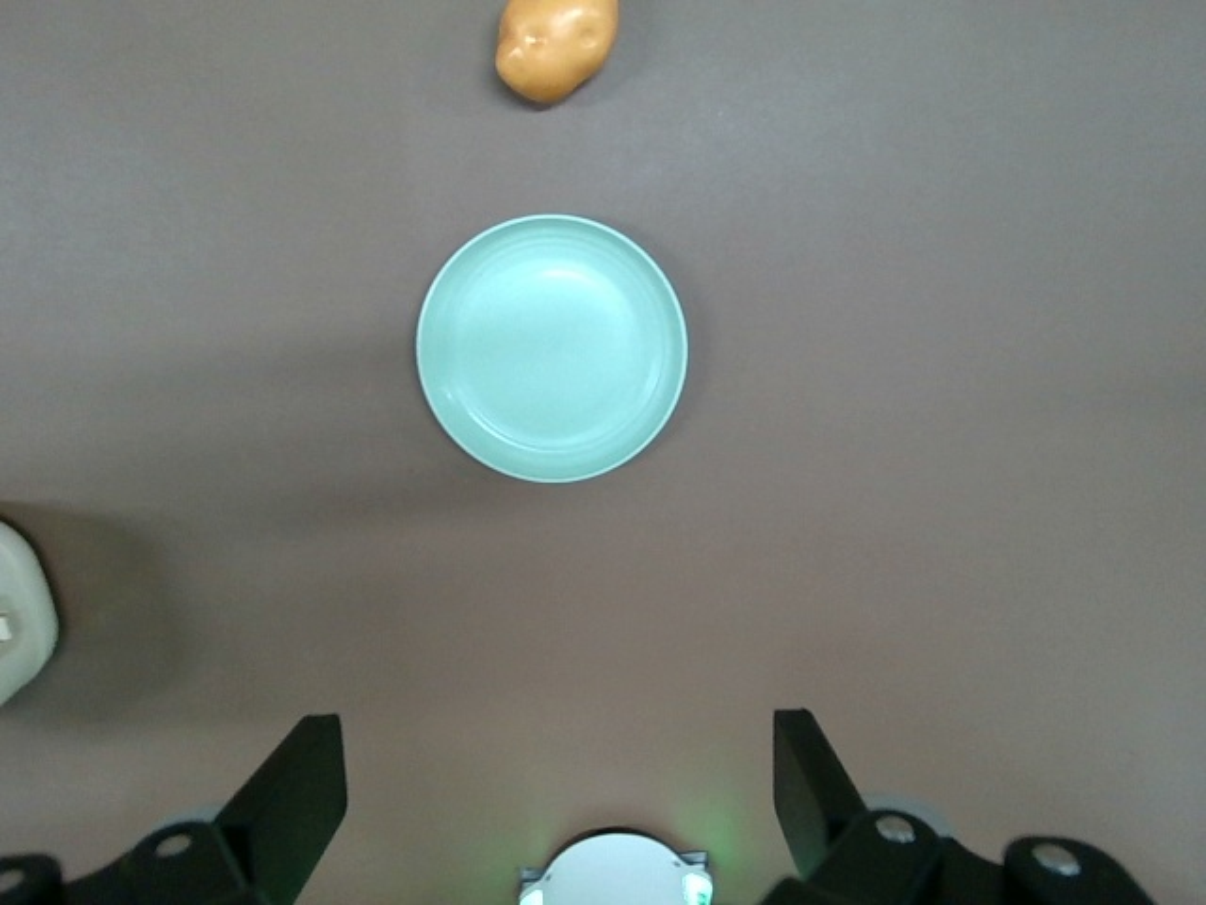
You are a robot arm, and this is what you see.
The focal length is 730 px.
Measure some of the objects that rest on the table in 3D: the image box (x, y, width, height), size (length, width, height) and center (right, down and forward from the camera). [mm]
1. turquoise plate: [416, 215, 272, 268]; [196, 194, 19]; [-37, -76, 554] mm

